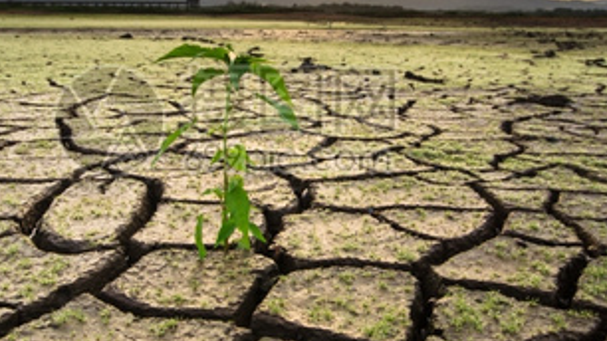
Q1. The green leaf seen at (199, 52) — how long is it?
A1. Estimated 9.1 centimeters.

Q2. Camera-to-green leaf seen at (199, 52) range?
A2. The camera is 89.9 centimeters from the green leaf seen at (199, 52).

